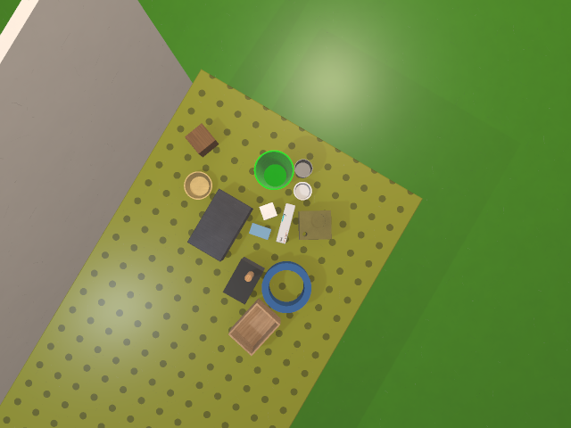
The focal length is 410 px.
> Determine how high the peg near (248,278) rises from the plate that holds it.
Around 5.5 centimeters.
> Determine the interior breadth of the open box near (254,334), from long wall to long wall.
Around 6.0 centimeters.
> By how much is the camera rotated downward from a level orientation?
Around 89 degrees.
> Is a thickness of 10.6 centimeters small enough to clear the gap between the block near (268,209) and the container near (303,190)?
No.
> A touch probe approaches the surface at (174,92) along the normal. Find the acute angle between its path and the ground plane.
Around 0 degrees.
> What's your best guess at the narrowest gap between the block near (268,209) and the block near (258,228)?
Around 1.4 centimeters.
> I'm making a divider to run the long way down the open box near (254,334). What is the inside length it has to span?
Around 8.2 centimeters.
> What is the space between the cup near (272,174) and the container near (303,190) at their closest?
Around 1.9 centimeters.
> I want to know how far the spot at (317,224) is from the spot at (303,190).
Around 9.5 centimeters.
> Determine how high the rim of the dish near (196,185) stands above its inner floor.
Around 1.4 centimeters.
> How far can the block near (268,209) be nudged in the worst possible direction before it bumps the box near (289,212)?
Around 1.2 centimeters.
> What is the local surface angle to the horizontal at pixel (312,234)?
Around 0 degrees.
